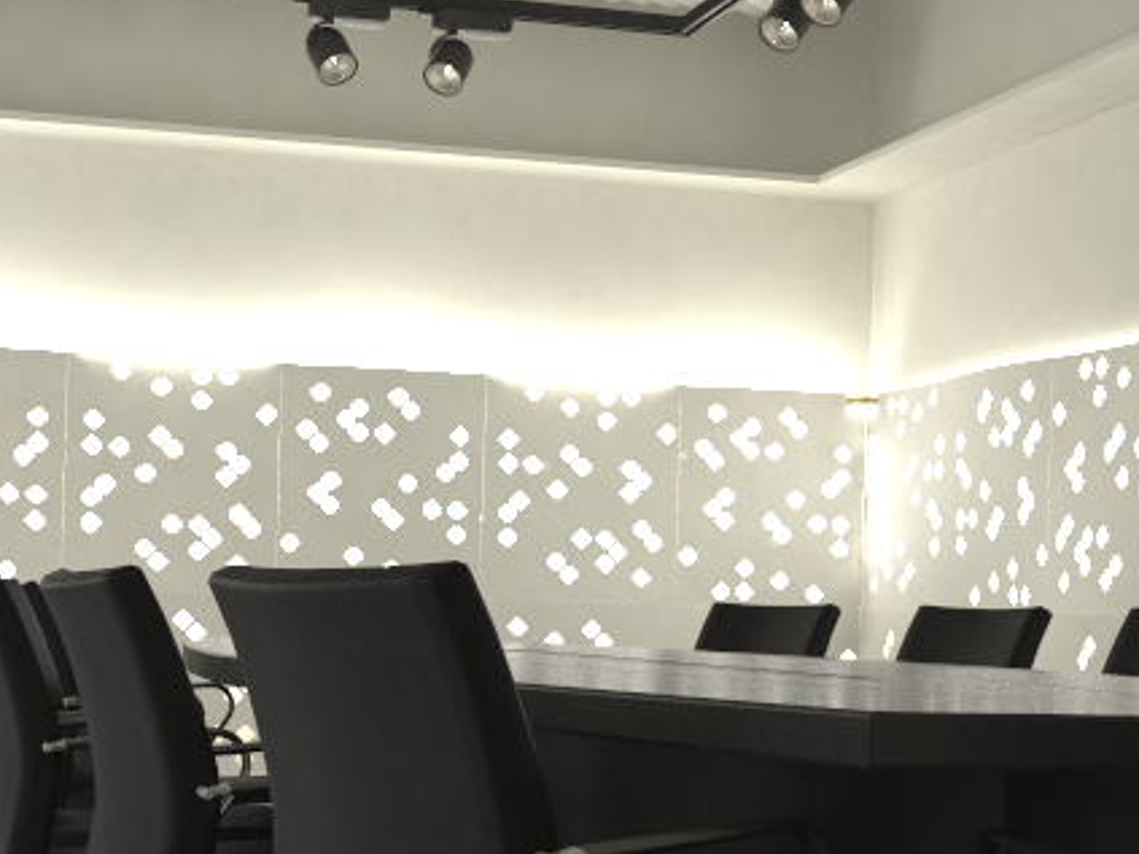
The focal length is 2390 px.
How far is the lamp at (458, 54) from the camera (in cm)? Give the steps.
Endpoints: (431, 22), (514, 22)
Actual size: about 18.5 cm
Size in pixels = 514 - 431 = 83 px
Depth = focal length * actual size / size in pixels = 2390 * 18.5 / 83 = 532.7 cm
